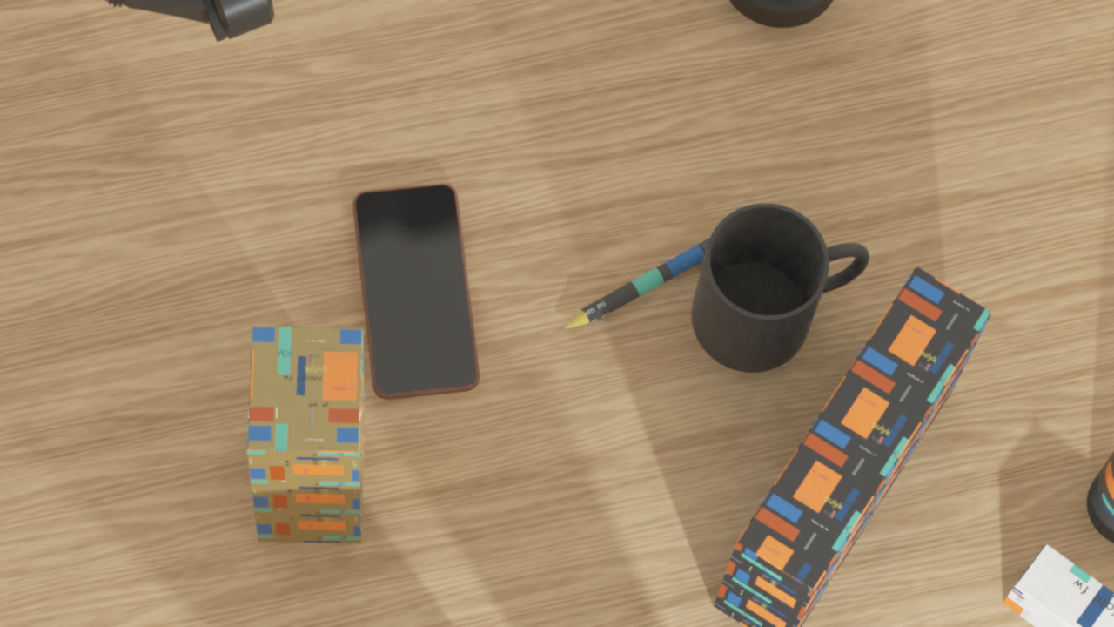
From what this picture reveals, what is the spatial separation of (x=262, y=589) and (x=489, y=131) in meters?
0.365

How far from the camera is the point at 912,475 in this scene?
236.8 centimetres

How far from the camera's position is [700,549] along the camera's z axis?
7.688 feet

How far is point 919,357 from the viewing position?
2223 mm

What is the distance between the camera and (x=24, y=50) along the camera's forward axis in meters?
2.440

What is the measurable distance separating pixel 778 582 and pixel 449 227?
1.231 ft

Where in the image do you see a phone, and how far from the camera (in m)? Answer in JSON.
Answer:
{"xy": [415, 291], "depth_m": 2.386}

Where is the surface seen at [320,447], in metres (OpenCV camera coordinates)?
(-0.145, 0.082, 2.135)

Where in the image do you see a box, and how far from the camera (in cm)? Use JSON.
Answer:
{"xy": [306, 434], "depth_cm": 213.7}

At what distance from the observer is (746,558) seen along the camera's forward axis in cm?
219.5

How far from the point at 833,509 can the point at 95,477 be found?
509 mm

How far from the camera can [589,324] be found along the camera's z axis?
2.388m

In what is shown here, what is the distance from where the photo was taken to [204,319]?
7.810 ft

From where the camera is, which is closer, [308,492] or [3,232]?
[308,492]

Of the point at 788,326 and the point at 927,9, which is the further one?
the point at 927,9

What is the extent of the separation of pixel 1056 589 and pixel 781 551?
8.98 inches

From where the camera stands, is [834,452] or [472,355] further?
[472,355]

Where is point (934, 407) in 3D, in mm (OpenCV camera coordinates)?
(245, 61, 2254)

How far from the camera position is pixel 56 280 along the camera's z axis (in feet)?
7.823
